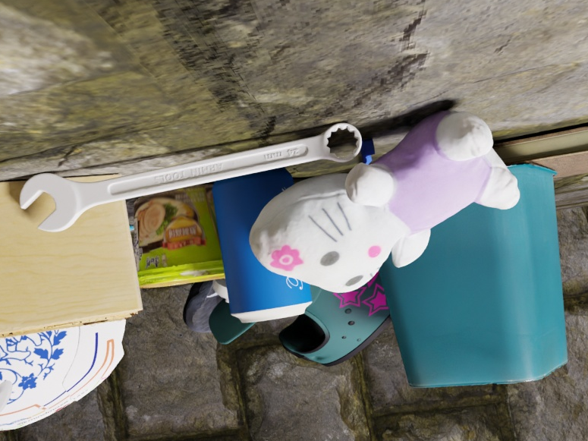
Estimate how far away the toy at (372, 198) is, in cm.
58.0
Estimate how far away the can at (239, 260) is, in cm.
66.8
